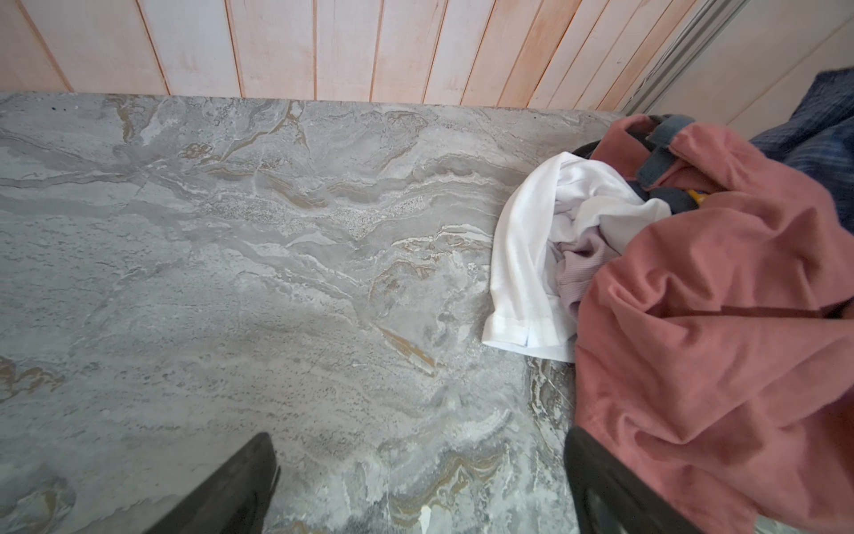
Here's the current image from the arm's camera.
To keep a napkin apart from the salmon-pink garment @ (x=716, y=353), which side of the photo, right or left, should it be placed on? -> left
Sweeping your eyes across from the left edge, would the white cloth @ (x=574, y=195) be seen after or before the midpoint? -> after
